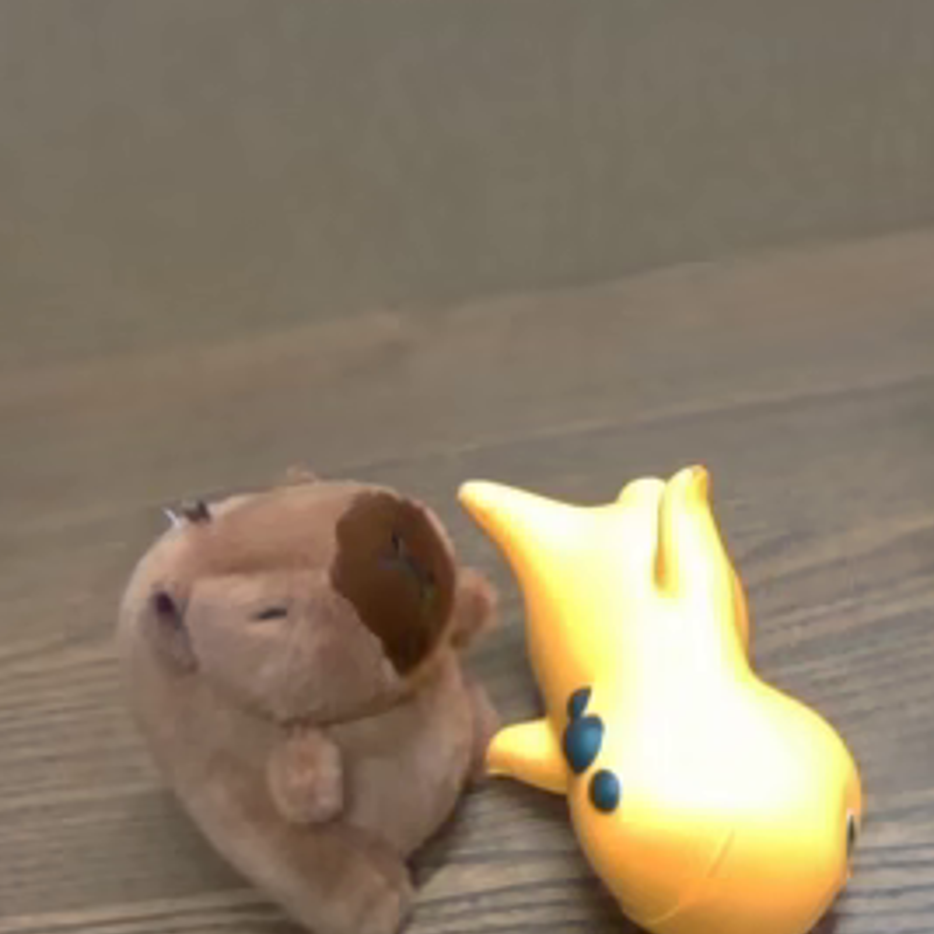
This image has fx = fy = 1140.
Toward which side of the frame must the brown plush animal be moved to get to the yellow toy? Say left or right.
=> right
In the displayed image, does the yellow toy lie down or up relative to the brown plush animal?
=> down
In the robot's view, is the brown plush animal narrower than 20 cm? (yes/no)
=> yes
